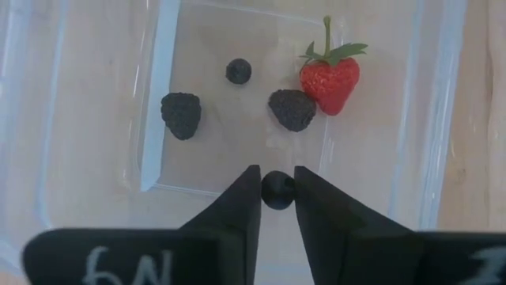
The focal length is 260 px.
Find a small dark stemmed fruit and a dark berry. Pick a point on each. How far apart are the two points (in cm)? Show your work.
Small dark stemmed fruit: pixel (239, 66), depth ≈ 14.7 cm
Dark berry: pixel (182, 110), depth ≈ 13.6 cm
Offset in the image plane ≈ 4.0 cm
Depth offset = 14.7 - 13.6 = 1.1 cm
Distance = √(offset in the image plane² + depth offset²) = √(4.0² + 1.1²) = 4.1 cm
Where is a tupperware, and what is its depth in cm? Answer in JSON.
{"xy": [99, 170], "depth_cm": 15.3}
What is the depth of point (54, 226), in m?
0.151
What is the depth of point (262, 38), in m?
0.158
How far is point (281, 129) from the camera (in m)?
0.159
